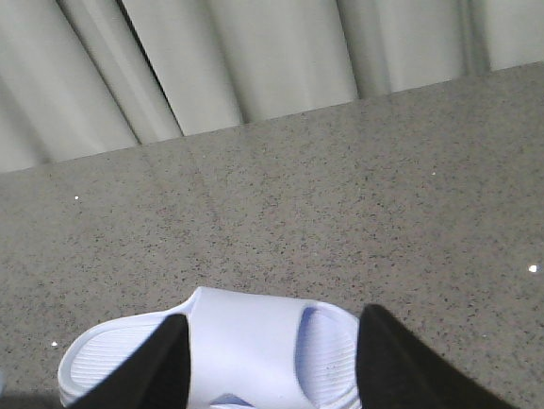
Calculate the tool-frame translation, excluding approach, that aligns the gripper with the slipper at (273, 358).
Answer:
0.1 cm to the right, 11.5 cm down
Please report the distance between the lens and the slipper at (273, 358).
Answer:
29.2 cm
